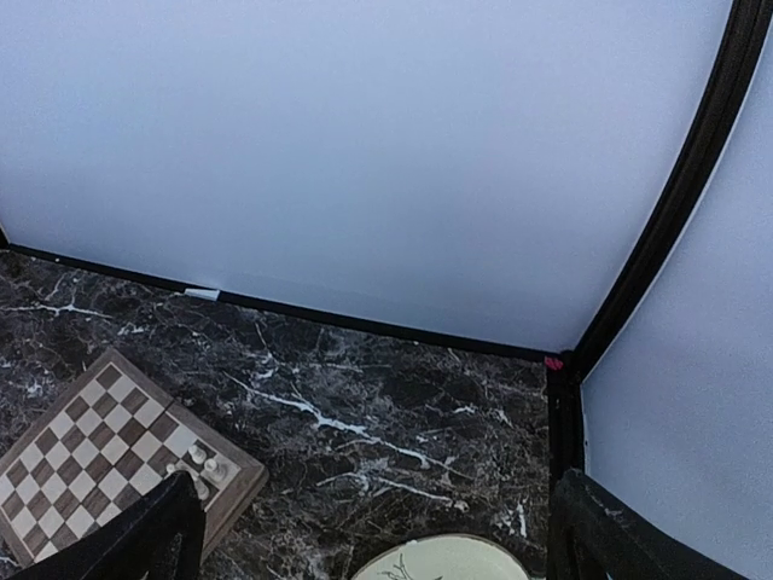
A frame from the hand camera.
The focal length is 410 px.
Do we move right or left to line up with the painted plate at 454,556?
right
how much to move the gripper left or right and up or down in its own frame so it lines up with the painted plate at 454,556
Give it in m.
0.08 right and 0.30 down
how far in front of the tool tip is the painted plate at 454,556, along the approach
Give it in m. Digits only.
0.14
